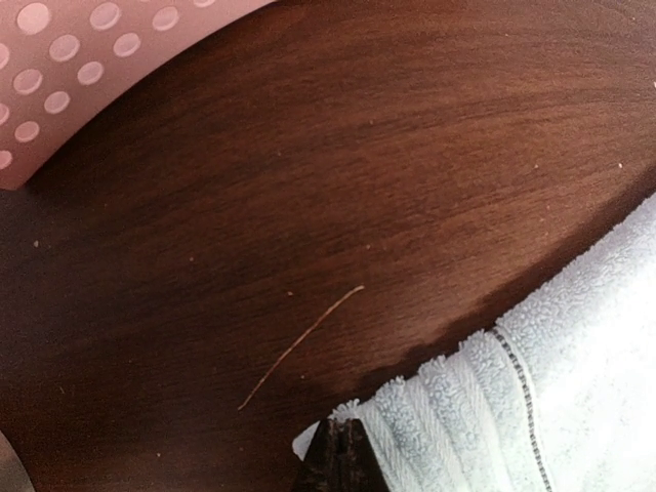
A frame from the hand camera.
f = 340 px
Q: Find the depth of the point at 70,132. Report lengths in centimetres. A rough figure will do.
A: 9 cm
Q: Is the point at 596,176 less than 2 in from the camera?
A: no
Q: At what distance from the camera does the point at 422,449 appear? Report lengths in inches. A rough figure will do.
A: 4 in
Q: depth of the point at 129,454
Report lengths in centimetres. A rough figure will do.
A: 9 cm
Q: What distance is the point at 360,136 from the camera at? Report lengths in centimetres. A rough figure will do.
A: 11 cm
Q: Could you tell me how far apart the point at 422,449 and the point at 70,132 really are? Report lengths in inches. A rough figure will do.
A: 6 in
